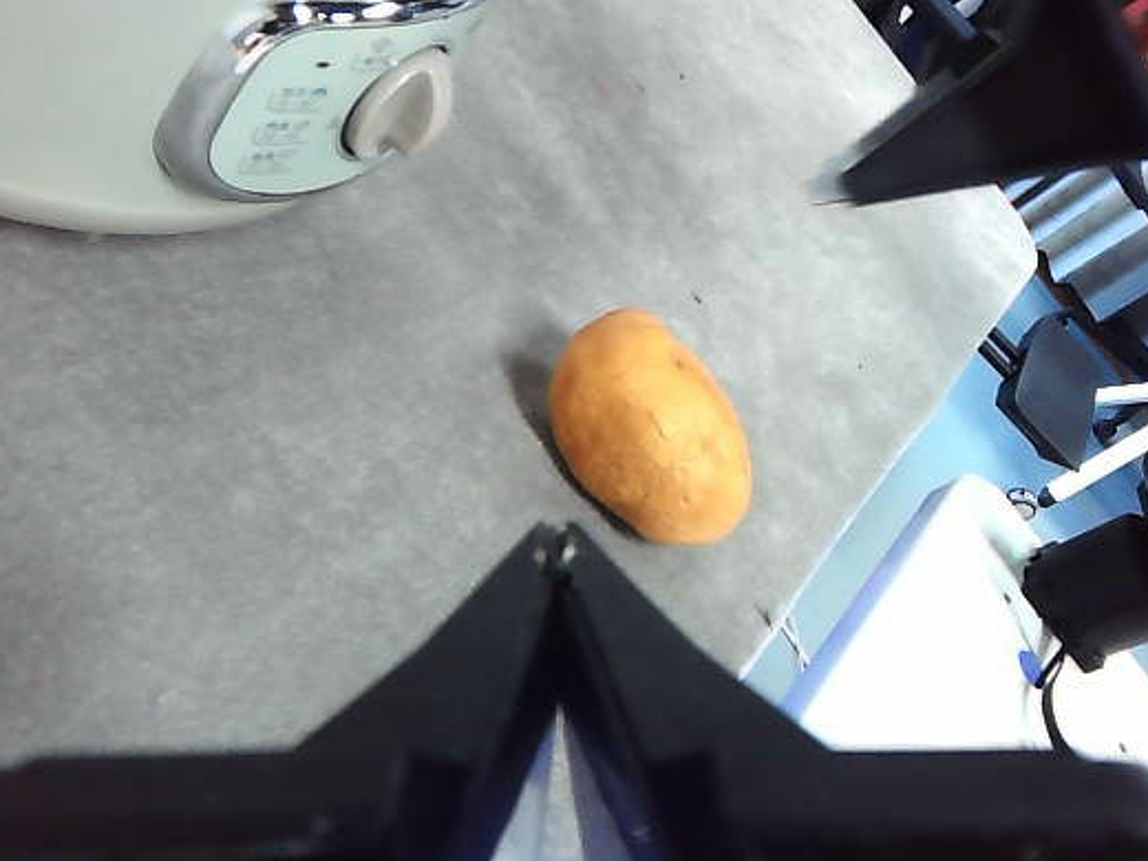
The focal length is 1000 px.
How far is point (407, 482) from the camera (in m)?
0.33
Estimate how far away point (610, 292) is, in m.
0.45
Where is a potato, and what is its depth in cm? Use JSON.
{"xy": [650, 431], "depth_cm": 34.7}
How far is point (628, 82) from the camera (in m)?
0.56
